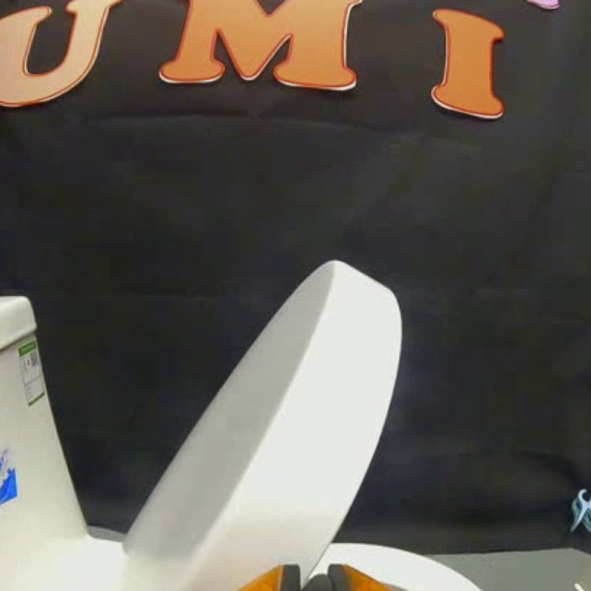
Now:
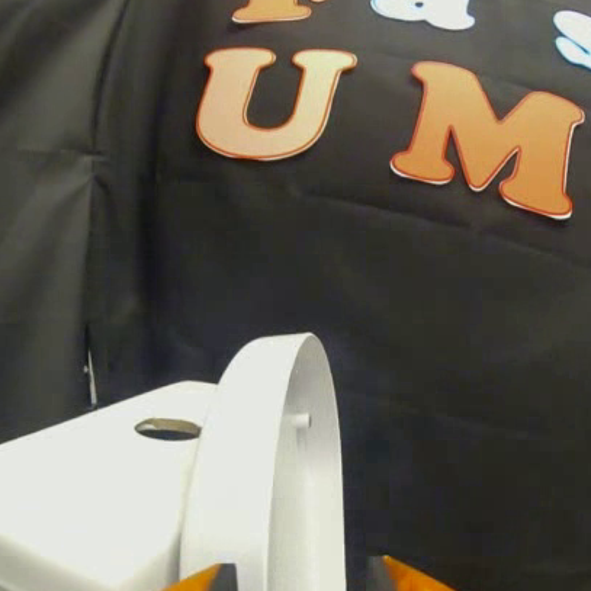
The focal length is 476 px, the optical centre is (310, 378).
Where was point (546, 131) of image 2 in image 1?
[320, 15]
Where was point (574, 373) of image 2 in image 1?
[392, 240]
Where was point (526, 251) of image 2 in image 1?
[314, 126]
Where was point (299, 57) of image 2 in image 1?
[72, 4]
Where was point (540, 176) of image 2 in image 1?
[317, 55]
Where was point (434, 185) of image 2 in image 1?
[206, 83]
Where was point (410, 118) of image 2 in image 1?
[176, 30]
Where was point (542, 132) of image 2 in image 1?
[315, 17]
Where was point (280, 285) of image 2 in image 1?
[75, 212]
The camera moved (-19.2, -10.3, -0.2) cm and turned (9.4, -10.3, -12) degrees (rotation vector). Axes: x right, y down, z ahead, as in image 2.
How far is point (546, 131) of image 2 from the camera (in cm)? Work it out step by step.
Same point in image 1: (320, 15)
Lens distortion: too large to triangulate
Estimated depth: about 84.2 cm
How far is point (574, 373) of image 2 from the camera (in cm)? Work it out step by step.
Same point in image 1: (392, 240)
Lens distortion: too large to triangulate
Estimated depth: about 93.1 cm
